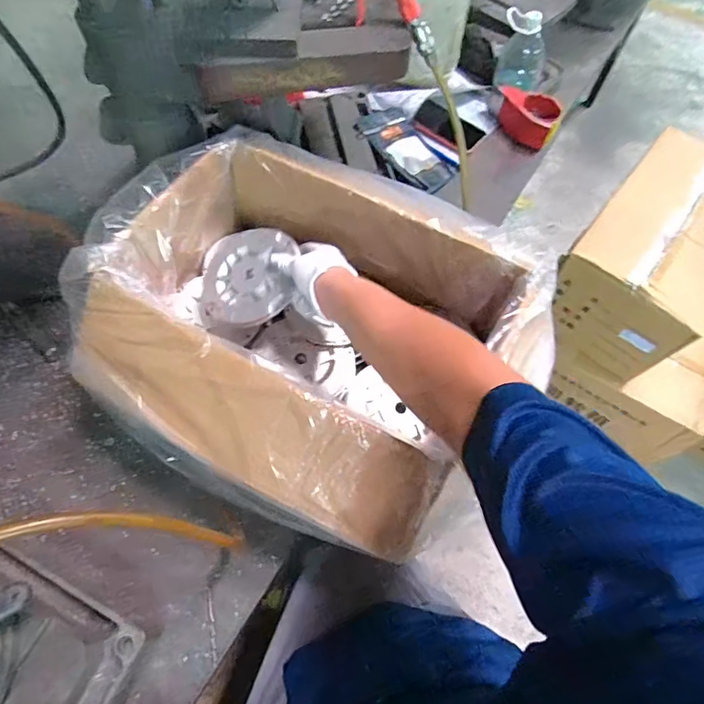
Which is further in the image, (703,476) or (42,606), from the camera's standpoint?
(703,476)

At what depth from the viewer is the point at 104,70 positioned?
24.76 inches

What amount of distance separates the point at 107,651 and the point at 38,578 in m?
0.116

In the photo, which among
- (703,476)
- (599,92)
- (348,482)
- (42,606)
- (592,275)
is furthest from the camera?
(599,92)

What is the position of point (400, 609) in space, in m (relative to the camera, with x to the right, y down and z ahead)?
(0.053, 0.283, 0.525)

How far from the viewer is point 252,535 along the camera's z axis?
609 millimetres

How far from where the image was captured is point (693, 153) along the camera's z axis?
918 millimetres

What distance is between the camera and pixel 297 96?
883 millimetres

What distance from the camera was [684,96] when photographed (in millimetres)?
2003

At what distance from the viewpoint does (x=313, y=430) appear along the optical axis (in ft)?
1.523

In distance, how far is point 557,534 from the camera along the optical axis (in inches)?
9.58

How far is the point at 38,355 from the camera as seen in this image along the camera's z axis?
0.715 m

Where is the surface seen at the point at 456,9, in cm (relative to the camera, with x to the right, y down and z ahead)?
(18.4, -60.3, 83.9)

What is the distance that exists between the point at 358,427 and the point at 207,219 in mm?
378

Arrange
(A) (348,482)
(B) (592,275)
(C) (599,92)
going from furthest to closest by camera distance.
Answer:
(C) (599,92) > (B) (592,275) > (A) (348,482)

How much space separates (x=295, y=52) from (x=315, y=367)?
1.228ft

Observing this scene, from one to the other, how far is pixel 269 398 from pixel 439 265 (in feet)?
0.930

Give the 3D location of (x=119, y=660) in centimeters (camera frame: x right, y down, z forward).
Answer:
(-25.5, 33.8, 52.3)

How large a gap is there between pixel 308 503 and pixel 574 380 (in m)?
0.756

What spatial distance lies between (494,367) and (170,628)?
1.592ft

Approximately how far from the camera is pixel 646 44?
204.3cm

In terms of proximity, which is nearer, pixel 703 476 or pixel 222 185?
pixel 222 185

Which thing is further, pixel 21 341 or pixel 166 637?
pixel 21 341
